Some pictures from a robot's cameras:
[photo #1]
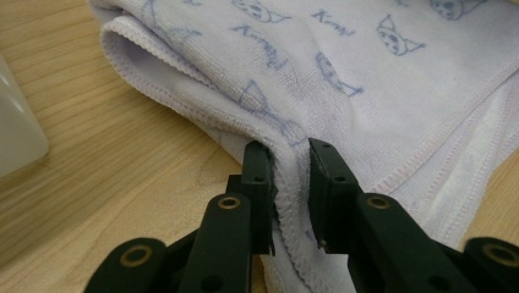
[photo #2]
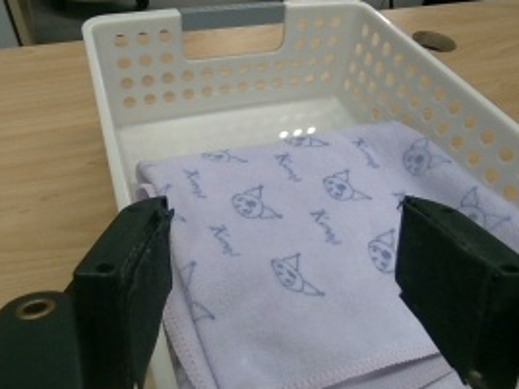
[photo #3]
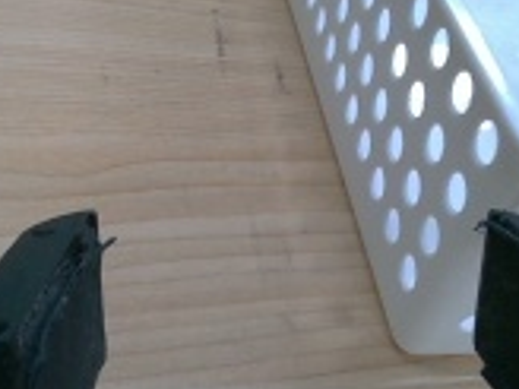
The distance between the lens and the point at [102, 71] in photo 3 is 24 cm.
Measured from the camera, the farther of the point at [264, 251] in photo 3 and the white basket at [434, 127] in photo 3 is the point at [264, 251] in photo 3.
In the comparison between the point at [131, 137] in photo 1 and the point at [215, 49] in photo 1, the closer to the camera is the point at [215, 49] in photo 1.
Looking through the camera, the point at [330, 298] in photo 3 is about 19 cm away.
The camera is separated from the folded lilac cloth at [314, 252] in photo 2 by 22 cm.
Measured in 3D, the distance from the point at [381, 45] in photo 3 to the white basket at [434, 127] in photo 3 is 4 cm.
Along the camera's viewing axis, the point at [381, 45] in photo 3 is 20 cm out.
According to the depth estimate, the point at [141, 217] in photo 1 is 11 cm from the camera.
